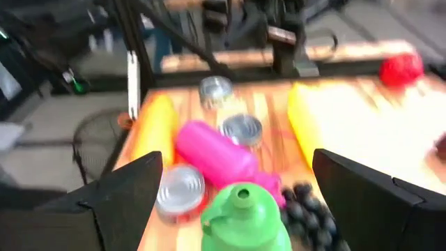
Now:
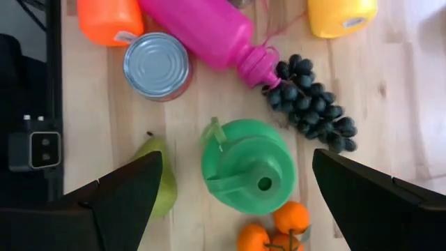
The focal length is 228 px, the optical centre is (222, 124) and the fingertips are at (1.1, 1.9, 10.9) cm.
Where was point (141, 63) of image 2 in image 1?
[167, 188]
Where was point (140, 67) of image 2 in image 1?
[165, 192]
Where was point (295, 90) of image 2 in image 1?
[299, 207]
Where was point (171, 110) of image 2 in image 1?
[184, 233]
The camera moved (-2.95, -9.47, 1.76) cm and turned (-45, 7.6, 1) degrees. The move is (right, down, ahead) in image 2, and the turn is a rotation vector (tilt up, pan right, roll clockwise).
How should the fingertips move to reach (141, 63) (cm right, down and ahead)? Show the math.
Match in image 1: (167, 188)
Lens distortion: small
Corrected for the turn = (167, 188) rotated by (45, -7.6, -1) degrees = (124, -4)
Shift in y = -4 − 63 = -67 px
Pixels from centre = -4 − 124 = -128 px
Depth = (focal length × move down − pixels from centre × move ahead) ÷ shift = (228 × (-9.47) − (-128) × 1.76) ÷ (-67) = (-2159.16 − (-225.28)) ÷ (-67) = -1933.88 ÷ (-67) = 28.9 cm
Right of the camera = (x − centre x) × depth ÷ focal length = (141 − 222) × 28.9 ÷ 228 = -10.3 cm
Down from the camera = (y − centre y) × depth ÷ focal length = (63 − 124) × 28.9 ÷ 228 = -7.7 cm
Offset = (right, down, depth) − fingertips = (-10.3, -7.7, 28.9) − (1.1, 1.9, 10.9) = (-11.4, -9.6, 18.0) cm
Would the fingertips close on that exact spot? no
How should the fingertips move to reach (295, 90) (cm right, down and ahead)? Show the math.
Match in image 1: (299, 207)
Lens distortion: small
Corrected for the turn = (299, 207) rotated by (45, -7.6, -1) degrees = (267, 17)
Shift in y = 17 − 90 = -73 px
Pixels from centre = 17 − 124 = -107 px
Depth = (focal length × move down − pixels from centre × move ahead) ÷ shift = (228 × (-9.47) − (-107) × 1.76) ÷ (-73) = (-2159.16 − (-188.32)) ÷ (-73) = -1970.84 ÷ (-73) = 27.0 cm
Right of the camera = (x − centre x) × depth ÷ focal length = (295 − 222) × 27.0 ÷ 228 = 8.6 cm
Down from the camera = (y − centre y) × depth ÷ focal length = (90 − 124) × 27.0 ÷ 228 = -4.0 cm
Offset = (right, down, depth) − fingertips = (8.6, -4.0, 27.0) − (1.1, 1.9, 10.9) = (7.5, -5.9, 16.1) cm
Would the fingertips close on that exact spot? no
